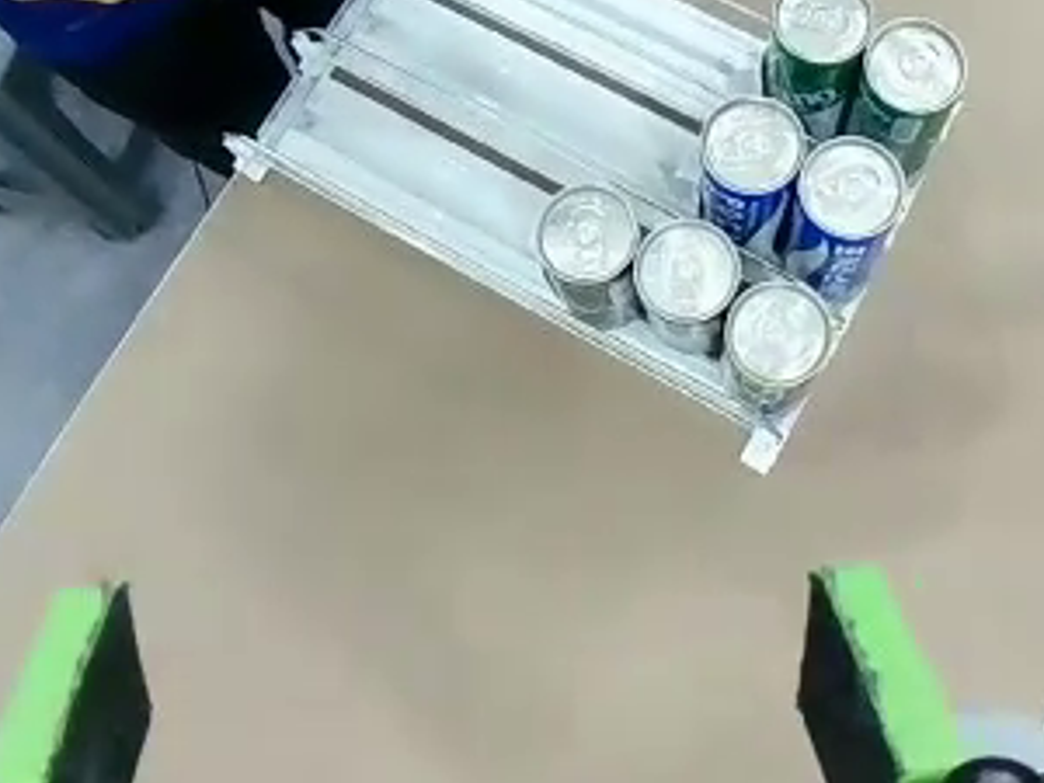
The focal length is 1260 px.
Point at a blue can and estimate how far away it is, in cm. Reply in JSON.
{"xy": [753, 137], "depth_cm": 59.9}
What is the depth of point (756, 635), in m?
0.662
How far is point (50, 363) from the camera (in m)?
1.722
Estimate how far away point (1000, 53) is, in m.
0.734
